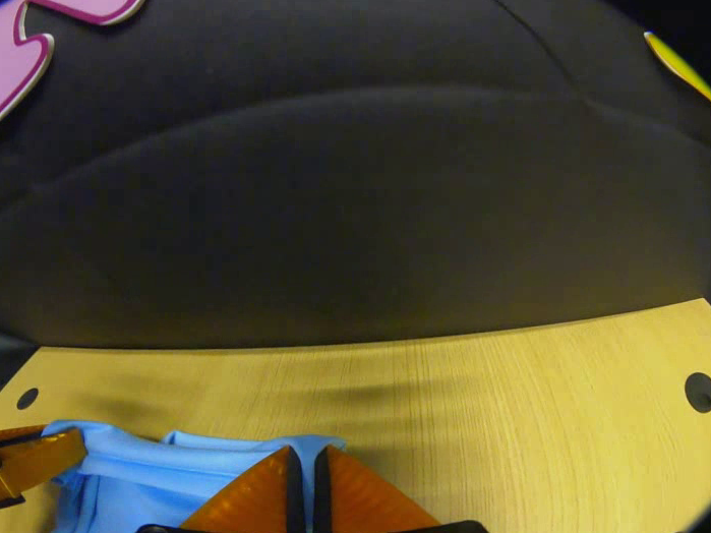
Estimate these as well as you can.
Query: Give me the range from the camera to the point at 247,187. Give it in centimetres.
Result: Roughly 16.8 centimetres.
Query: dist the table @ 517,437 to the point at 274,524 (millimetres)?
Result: Roughly 187 millimetres.
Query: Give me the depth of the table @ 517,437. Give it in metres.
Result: Roughly 0.179 metres.
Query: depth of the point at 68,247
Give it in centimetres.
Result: Roughly 18.3 centimetres.
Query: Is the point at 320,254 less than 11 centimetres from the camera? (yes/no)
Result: No.
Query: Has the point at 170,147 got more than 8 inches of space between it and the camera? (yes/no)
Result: No.
